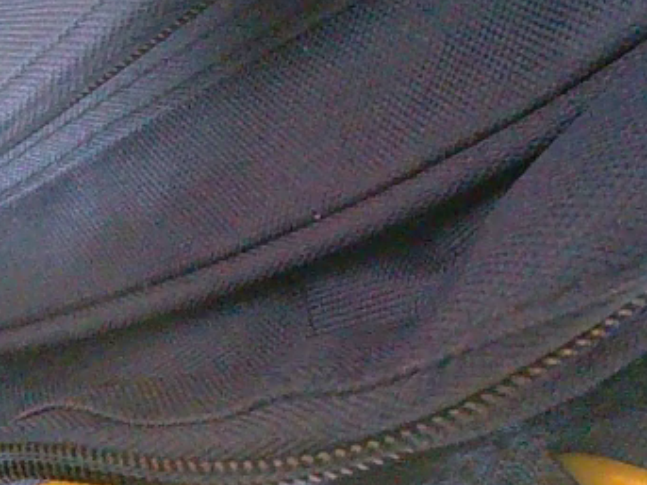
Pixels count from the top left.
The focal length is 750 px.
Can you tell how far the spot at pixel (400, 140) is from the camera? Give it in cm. I'd estimate 9.6 centimetres.
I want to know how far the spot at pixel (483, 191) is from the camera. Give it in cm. Looks like 9.4 centimetres.
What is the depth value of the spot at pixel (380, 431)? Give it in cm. It's roughly 8.0 centimetres from the lens.
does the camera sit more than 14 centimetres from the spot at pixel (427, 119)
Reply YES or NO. NO.
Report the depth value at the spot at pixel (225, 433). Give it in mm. Maybe 87 millimetres.
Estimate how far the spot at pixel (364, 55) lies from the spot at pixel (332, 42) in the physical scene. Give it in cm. I get 0.5 centimetres.
